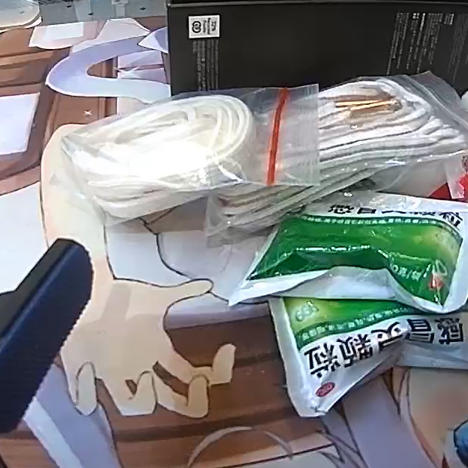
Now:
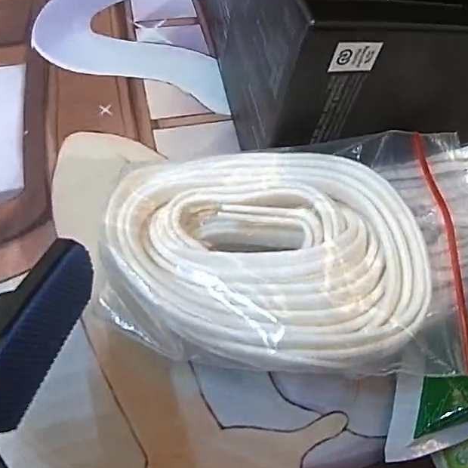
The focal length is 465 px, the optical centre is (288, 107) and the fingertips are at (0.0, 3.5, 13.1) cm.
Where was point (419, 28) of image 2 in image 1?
[255, 3]
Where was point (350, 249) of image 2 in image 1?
[198, 126]
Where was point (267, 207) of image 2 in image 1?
[159, 120]
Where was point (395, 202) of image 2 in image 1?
[236, 106]
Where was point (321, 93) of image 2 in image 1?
[191, 57]
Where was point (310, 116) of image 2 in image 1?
[192, 77]
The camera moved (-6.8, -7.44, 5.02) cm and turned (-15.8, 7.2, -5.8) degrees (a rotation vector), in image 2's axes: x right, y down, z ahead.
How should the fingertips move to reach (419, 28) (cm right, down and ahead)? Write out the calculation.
In image 1: (255, 3)
Lens distortion: small
Without the rotation = (255, 3) rotated by (15.8, -7.2, 5.8) degrees = (207, -154)
Disparity in x = 207 - 419 = -212 px
Pixels from centre = 207 - 288 = -81 px
Depth = (focal length × move right - pixels from centre × move ahead) / disparity = (465 × (-6.8) - (-81) × 5.02) / (-212) = (-3162 - (-406.62)) / (-212) = -2755.38 / (-212) = 13.0 cm
Right of the camera ≈ 3.8 cm
Down from the camera ≈ -2.3 cm
From the fingertips = (right, down, depth) - fingertips = (3.8, -2.3, 13.0) - (0.0, 3.5, 13.1) = (3.8, -5.8, -0.1) cm
Between the fingers? no
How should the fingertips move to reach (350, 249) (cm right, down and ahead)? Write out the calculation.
In image 1: (198, 126)
Lens distortion: small
Without the rotation = (198, 126) rotated by (15.8, -7.2, 5.8) degrees = (137, -19)
Disparity in y = -19 - 249 = -268 px
Pixels from centre = -19 - 107 = -126 px
Depth = (focal length × move down - pixels from centre × move ahead) / disparity = (465 × (-7.44) - (-126) × 5.02) / (-268) = (-3459.6 - (-632.52)) / (-268) = -2827.08 / (-268) = 10.5 cm
Right of the camera ≈ 1.5 cm
Down from the camera ≈ 3.4 cm
From the fingertips = (right, down, depth) - fingertips = (1.5, 3.4, 10.5) - (0.0, 3.5, 13.1) = (1.5, -0.1, -2.6) cm
Between the fingers? yes
